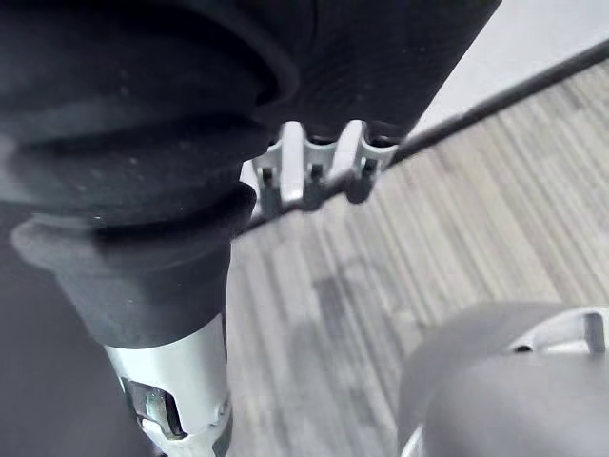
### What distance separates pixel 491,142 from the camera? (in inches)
22.9in

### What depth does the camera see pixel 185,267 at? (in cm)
6.1cm

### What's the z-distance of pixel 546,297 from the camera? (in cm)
50.8cm

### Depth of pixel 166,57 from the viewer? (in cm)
3.8cm

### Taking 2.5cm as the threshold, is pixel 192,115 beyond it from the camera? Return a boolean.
true

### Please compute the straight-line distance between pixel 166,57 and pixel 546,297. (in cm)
67.0cm

